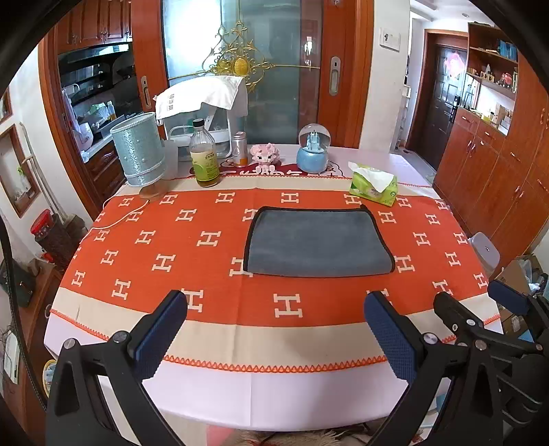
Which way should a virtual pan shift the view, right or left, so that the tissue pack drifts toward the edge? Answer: left
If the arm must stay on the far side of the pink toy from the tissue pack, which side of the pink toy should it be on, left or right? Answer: left
